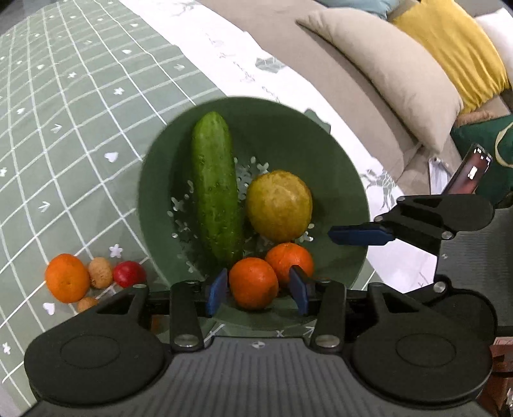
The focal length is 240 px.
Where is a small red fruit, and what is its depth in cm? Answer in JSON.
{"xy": [128, 273], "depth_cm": 17.6}
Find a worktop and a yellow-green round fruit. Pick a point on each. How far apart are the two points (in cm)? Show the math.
Worktop: pixel (80, 112), depth ≈ 22.2 cm
Yellow-green round fruit: pixel (279, 205), depth ≈ 20.3 cm
Gap in the image plane ≈ 27.3 cm
Depth gap = 22.2 - 20.3 = 1.9 cm
Total distance = sqrt(gap in the image plane^2 + depth gap^2) = sqrt(27.3^2 + 1.9^2) = 27.4 cm
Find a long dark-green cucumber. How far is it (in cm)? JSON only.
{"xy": [216, 192], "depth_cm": 18.5}
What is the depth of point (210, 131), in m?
0.18
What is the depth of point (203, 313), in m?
0.10
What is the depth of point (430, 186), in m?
0.40
